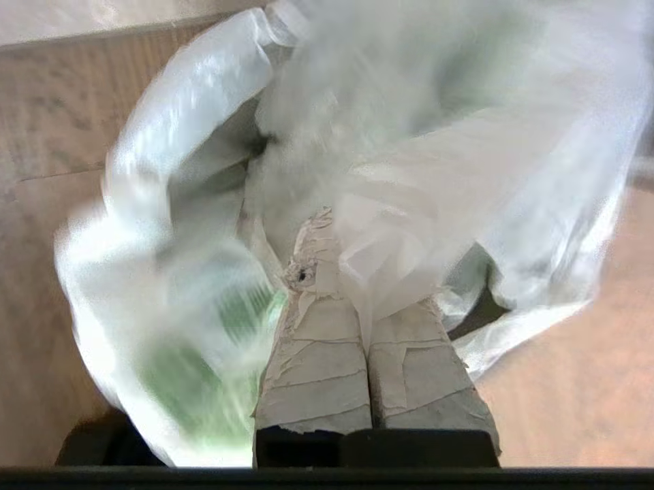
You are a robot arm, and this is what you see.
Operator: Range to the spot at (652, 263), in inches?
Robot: about 22.1 in
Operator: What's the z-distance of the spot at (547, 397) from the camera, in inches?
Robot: about 24.6 in
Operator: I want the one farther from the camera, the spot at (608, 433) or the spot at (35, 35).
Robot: the spot at (608, 433)
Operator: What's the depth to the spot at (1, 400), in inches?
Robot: about 21.9 in
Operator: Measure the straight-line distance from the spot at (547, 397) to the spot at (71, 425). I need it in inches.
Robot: about 26.0 in
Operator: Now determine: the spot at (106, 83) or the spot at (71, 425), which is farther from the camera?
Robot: the spot at (71, 425)
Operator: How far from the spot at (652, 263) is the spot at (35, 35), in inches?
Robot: about 29.4 in
